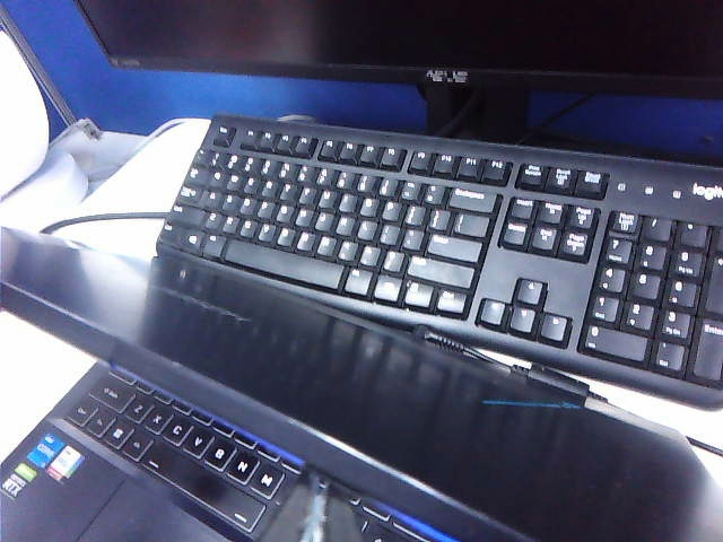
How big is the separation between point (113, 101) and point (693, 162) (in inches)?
28.45

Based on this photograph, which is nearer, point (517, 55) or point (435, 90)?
point (517, 55)

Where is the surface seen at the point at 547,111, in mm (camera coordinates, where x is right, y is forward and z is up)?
(148, 426, 131)

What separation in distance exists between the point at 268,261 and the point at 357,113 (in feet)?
0.698

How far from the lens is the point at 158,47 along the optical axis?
411mm

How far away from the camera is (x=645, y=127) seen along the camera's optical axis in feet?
1.408

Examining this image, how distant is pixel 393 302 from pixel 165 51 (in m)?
0.270

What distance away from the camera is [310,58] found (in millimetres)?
356

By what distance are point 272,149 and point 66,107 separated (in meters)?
0.550

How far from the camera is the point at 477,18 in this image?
0.944 ft

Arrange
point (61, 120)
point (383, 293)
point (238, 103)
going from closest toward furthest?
point (383, 293) < point (238, 103) < point (61, 120)

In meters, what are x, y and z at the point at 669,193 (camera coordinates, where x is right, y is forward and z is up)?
(0.190, 0.326, 0.048)

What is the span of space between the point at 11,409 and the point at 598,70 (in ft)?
1.481

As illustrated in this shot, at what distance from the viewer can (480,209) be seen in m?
0.362

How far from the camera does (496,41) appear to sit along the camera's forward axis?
0.961ft

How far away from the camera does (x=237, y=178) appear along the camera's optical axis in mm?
449

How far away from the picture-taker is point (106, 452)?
322mm

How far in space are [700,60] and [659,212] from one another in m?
0.098

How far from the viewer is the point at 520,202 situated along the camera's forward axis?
1.161ft

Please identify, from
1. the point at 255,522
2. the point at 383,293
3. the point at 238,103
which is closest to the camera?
the point at 255,522

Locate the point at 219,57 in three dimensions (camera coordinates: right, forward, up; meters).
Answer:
(-0.112, 0.390, 0.161)

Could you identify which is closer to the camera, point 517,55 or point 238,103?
point 517,55

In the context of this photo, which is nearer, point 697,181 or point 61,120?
point 697,181
